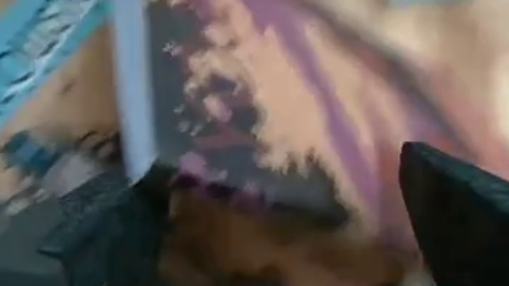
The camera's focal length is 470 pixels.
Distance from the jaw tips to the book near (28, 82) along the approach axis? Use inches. 3.2 inches
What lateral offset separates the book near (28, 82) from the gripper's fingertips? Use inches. left: 3.9 inches
